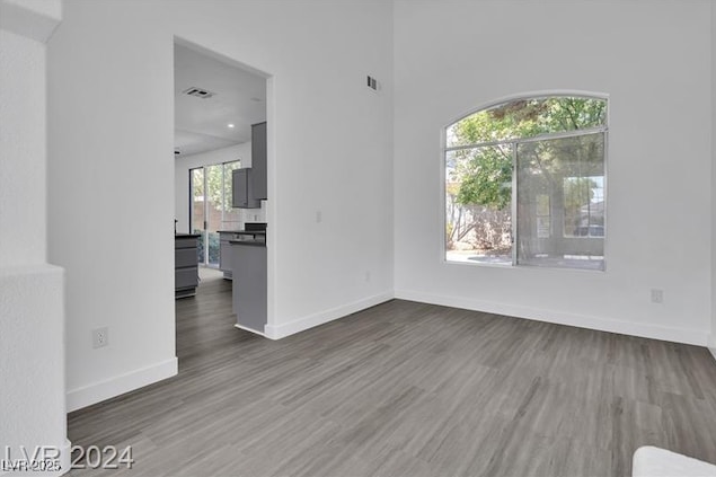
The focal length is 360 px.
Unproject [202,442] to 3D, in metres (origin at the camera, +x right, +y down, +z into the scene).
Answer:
(-0.77, 1.00, 1.79)

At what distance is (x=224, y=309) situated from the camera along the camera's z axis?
182 inches

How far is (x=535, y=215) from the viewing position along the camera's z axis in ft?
13.5

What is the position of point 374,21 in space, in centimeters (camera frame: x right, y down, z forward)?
(22, -277, 465)

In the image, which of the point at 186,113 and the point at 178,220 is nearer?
the point at 186,113

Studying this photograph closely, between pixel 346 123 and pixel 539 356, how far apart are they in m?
3.04

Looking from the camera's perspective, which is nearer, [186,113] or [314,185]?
[314,185]

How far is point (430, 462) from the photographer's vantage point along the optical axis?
5.45 ft

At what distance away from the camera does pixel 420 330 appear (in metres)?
3.63

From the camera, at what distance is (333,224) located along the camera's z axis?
4.01 metres

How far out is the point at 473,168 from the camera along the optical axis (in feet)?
14.9

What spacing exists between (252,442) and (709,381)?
3015 millimetres

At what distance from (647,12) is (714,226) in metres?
2.03

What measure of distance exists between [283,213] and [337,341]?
128cm

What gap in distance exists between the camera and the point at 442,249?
4.72m

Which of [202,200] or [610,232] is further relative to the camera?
[202,200]

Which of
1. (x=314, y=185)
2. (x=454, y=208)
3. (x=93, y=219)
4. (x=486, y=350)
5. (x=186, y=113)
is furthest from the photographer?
(x=186, y=113)

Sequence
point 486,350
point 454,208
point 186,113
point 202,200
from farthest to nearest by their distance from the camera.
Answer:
point 202,200
point 186,113
point 454,208
point 486,350

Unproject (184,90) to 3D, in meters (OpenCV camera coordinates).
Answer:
(-2.39, -2.03, 5.02)

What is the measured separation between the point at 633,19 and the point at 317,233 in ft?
12.0

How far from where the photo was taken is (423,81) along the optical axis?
4.78m

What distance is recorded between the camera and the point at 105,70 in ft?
7.31

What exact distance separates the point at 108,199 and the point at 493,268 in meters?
3.82
